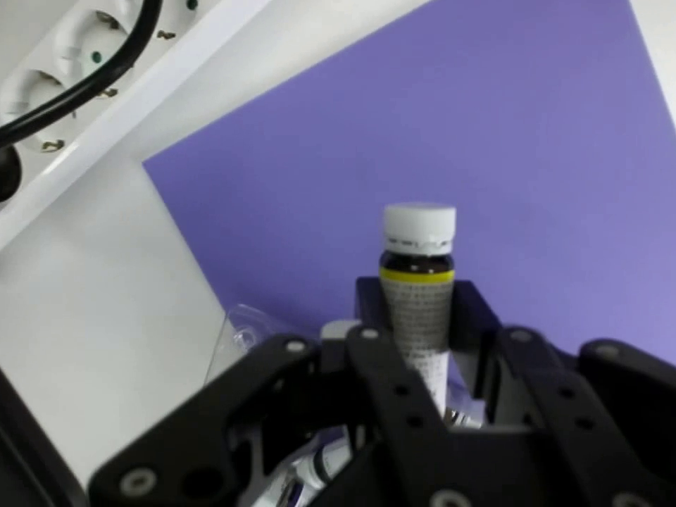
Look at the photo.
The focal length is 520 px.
**Question:** More than 760 millimeters between the camera and pixel (26,338)?
**Answer:** no

**Question:** Give the depth of pixel (102,138) relative to the camera.
**Answer:** I'd estimate 275 millimeters.

**Question:** For this image, determine the depth of pixel (516,153).
**Answer:** I'd say 271 millimeters.

**Question:** i need the depth for pixel (466,100)
**Answer:** Around 267 millimeters.

**Question:** Could you tell me how far apart pixel (182,160) and pixel (460,218) really are?
**Answer:** Roughly 159 millimeters.

**Question:** What distance separates pixel (574,396) from the camera?
**Answer:** It's roughly 98 millimeters from the lens.

